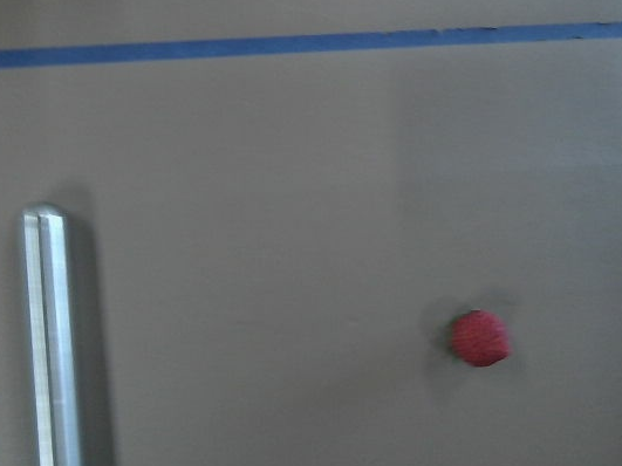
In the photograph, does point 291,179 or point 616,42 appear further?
point 616,42

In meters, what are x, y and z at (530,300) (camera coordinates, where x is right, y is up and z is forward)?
(0.129, -0.040, 0.323)

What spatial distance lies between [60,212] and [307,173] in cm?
13.2

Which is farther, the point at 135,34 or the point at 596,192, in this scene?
the point at 596,192

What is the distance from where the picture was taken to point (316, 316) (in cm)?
30.5

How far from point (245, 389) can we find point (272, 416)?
2.1cm

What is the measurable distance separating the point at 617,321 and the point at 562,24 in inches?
7.14

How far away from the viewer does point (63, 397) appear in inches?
10.82

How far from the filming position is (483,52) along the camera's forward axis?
1.045ft

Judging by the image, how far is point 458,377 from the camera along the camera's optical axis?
1.040ft

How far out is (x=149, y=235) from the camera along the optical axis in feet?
0.957

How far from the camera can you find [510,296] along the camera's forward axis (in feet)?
1.054

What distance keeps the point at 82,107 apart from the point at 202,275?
4.30 inches

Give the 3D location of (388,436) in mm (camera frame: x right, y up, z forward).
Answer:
(44, -116, 312)

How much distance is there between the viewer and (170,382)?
0.963 ft

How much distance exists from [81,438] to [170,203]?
0.131 m

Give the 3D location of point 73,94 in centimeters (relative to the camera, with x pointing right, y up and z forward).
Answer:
(-12.5, 7.3, 28.6)

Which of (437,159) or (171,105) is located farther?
(437,159)

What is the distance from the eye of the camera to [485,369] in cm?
31.9

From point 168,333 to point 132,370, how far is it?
27 millimetres

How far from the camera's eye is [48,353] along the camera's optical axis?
27.4cm
